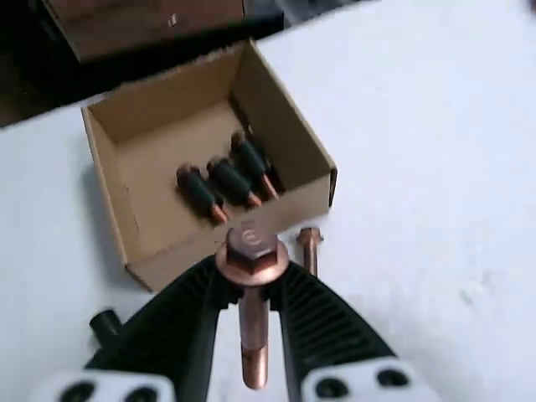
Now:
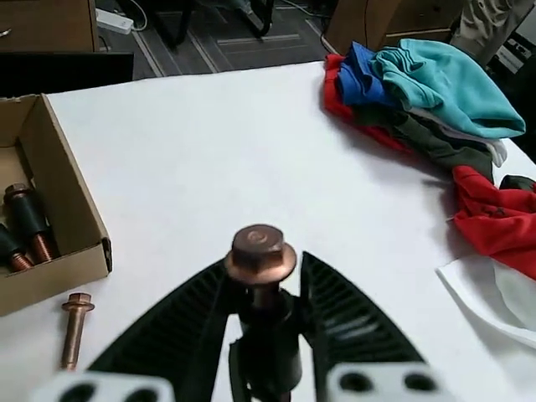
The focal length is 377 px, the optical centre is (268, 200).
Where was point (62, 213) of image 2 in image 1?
[283, 153]
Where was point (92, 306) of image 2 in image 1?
[321, 239]
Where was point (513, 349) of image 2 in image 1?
out of view
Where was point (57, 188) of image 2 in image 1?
[276, 129]
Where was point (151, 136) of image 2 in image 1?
[345, 75]
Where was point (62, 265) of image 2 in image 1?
[297, 198]
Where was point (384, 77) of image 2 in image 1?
out of view
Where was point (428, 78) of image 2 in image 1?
out of view
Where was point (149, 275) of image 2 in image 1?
[368, 211]
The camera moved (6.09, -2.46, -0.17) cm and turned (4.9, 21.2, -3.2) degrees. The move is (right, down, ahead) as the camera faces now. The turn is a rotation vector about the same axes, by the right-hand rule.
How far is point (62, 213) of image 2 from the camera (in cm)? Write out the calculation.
Match in image 1: (283, 153)
Lens distortion: small
With the camera's turn undone = (283, 153) rotated by (-4.9, -21.2, 3.2) degrees = (141, 181)
Parallax in x = 141 − 62 = 79 px
Pixels from centre = 141 − 268 = -127 px
Depth = (focal length × move right − pixels from centre × move ahead) ÷ parallax = (377 × 6.09 − (-127) × (-0.17)) ÷ 79 = (2295.93 − 21.59) ÷ 79 = 2274.34 ÷ 79 = 28.8 cm
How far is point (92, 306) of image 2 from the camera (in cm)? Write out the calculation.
Match in image 1: (321, 239)
Lens distortion: small
With the camera's turn undone = (321, 239) rotated by (-4.9, -21.2, 3.2) degrees = (176, 272)
Parallax in x = 176 − 92 = 84 px
Pixels from centre = 176 − 268 = -92 px
Depth = (focal length × move right − pixels from centre × move ahead) ÷ parallax = (377 × 6.09 − (-92) × (-0.17)) ÷ 84 = (2295.93 − 15.64) ÷ 84 = 2280.29 ÷ 84 = 27.1 cm
